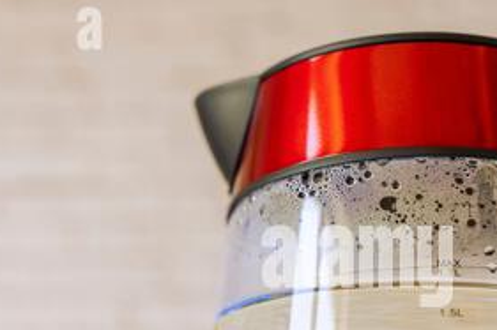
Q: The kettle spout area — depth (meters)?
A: 0.497 meters
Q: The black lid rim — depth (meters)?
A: 0.456 meters
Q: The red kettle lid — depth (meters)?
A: 0.449 meters
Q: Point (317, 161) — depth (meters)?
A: 0.452 meters
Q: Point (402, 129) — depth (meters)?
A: 0.447 meters
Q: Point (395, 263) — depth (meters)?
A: 0.447 meters
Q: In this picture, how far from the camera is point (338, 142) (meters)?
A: 0.451 meters
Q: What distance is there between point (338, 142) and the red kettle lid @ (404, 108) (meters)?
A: 0.024 meters
